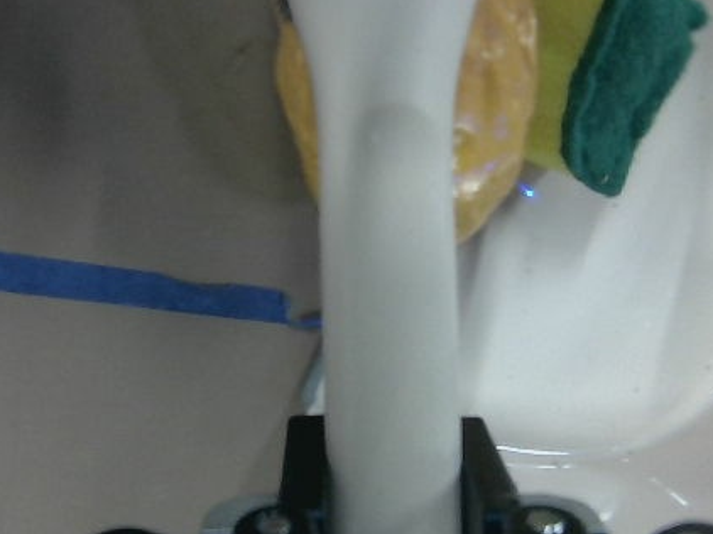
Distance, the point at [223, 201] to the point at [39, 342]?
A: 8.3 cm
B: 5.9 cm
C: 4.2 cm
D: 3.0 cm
B

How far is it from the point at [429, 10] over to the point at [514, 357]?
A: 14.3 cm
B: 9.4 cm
A

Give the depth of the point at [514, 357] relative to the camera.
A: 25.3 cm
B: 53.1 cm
A

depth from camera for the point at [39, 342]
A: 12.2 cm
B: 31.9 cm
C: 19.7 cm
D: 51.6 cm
C

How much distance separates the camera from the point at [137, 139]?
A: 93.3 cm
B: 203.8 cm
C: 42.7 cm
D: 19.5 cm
D

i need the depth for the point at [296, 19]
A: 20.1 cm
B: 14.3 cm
B

